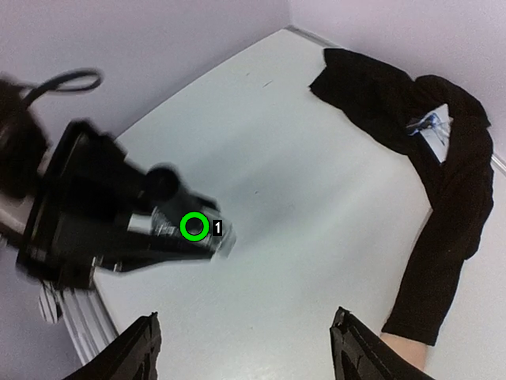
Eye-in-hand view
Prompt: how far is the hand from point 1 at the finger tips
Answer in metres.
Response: 0.052

